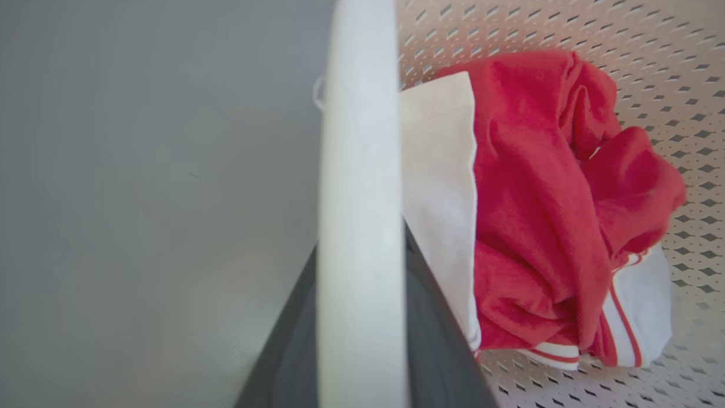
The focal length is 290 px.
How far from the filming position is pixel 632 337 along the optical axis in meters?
0.148

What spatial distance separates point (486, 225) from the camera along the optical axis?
4.66 inches

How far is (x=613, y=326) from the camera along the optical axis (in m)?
0.147

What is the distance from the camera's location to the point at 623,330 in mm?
147

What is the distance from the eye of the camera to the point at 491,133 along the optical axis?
0.112m

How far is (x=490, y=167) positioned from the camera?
112 millimetres
